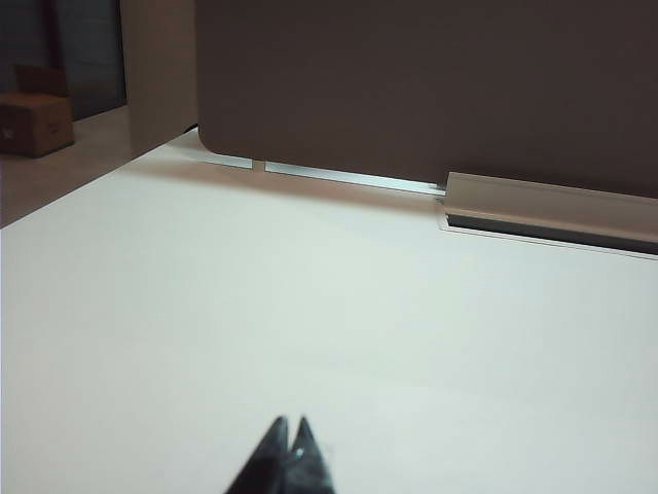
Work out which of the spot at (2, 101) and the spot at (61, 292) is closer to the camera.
The spot at (61, 292).
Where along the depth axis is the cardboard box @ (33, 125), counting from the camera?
98.4 inches.
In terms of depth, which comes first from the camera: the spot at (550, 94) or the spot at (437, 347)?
The spot at (437, 347).
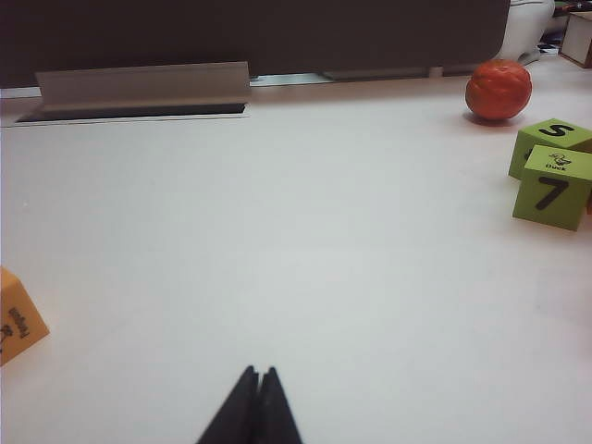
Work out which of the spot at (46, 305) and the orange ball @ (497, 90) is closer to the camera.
The spot at (46, 305).
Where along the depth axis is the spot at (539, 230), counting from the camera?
14.1 inches.
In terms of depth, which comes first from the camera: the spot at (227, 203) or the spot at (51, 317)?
The spot at (51, 317).
